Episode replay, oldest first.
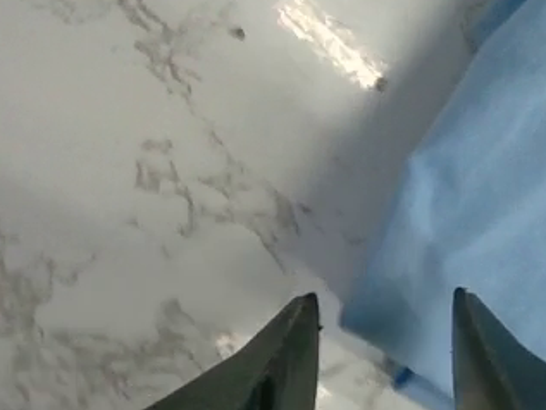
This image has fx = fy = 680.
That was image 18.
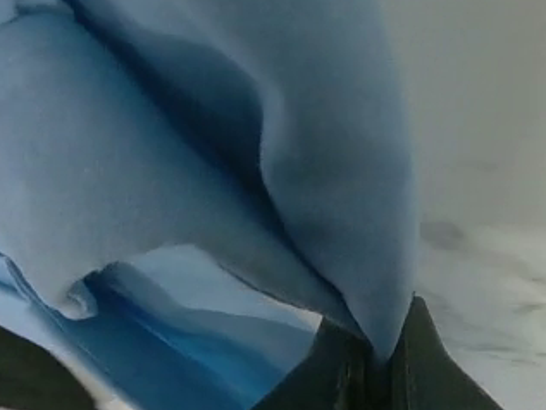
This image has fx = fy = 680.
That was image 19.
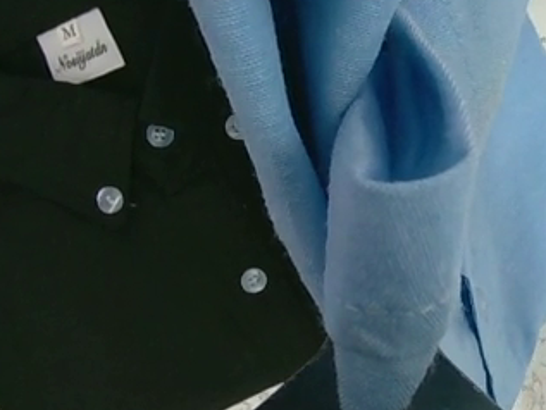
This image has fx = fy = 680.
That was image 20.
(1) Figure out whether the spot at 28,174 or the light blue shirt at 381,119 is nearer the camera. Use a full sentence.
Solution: Comparing the light blue shirt at 381,119 with the spot at 28,174, the nearer to the camera is the light blue shirt at 381,119.
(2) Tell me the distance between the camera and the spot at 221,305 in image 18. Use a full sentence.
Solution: Measured from the camera, the spot at 221,305 in image 18 is 168mm away.
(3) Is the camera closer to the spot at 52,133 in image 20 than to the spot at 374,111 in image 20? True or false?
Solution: False
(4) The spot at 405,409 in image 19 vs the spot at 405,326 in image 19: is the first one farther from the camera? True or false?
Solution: False
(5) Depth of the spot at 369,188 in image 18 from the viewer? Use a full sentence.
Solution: The spot at 369,188 in image 18 appears at a camera distance of 172mm.
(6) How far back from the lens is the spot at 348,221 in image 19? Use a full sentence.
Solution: From where the picture was taken, the spot at 348,221 in image 19 is about 117mm away.
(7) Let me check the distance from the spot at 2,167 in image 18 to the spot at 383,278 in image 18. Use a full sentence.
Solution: The distance of the spot at 2,167 in image 18 from the spot at 383,278 in image 18 is about 82mm.
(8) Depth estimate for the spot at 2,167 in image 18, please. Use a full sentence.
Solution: The z-distance from the camera to the spot at 2,167 in image 18 is 149mm.
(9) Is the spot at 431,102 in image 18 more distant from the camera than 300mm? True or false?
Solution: False
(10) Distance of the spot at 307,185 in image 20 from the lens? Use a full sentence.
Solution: In camera coordinates, the spot at 307,185 in image 20 has a depth of 90mm.
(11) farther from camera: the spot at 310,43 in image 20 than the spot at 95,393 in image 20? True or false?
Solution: False
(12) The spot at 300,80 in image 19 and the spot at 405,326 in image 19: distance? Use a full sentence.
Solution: The vector from the spot at 300,80 in image 19 to the spot at 405,326 in image 19 has a length of 46mm.
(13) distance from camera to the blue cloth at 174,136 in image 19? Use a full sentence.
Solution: From the lens, the blue cloth at 174,136 in image 19 is about 125mm away.
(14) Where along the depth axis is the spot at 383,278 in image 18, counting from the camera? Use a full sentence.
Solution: The estimated depth of the spot at 383,278 in image 18 from the camera is 150mm.
